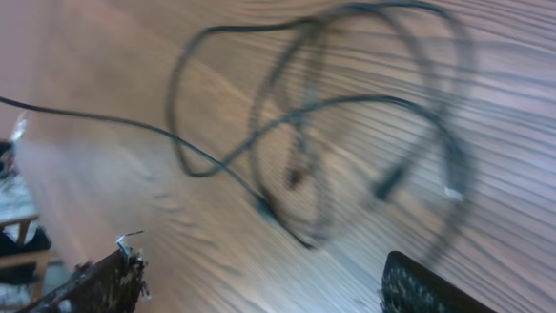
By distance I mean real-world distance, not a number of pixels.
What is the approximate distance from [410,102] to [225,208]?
0.207 meters

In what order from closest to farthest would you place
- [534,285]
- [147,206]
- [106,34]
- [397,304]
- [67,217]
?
[397,304], [534,285], [147,206], [106,34], [67,217]

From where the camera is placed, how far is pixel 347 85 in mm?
266

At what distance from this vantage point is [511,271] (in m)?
0.202

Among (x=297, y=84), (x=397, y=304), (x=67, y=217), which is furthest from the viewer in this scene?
(x=67, y=217)

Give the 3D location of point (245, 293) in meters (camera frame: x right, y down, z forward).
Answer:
(-0.033, 0.138, 0.312)

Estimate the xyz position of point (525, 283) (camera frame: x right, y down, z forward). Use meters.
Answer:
(0.154, 0.079, 0.198)

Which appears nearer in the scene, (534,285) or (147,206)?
(534,285)

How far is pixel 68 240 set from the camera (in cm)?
52.1

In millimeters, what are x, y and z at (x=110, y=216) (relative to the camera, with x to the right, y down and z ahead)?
(-251, 89, 453)

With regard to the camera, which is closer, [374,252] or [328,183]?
[374,252]

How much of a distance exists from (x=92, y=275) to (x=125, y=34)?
48.1 cm

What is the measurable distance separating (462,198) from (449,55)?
0.337 feet

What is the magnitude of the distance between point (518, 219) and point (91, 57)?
60.3 cm

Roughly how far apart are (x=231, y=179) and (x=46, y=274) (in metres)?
1.929

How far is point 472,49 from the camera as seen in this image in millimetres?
219

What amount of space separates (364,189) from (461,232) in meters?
0.072

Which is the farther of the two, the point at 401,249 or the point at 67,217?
the point at 67,217

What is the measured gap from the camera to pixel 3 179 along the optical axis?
109.56 inches

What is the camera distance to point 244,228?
317mm

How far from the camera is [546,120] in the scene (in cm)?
19.7

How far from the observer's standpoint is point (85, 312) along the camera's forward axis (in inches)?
2.46

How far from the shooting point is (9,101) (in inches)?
24.91
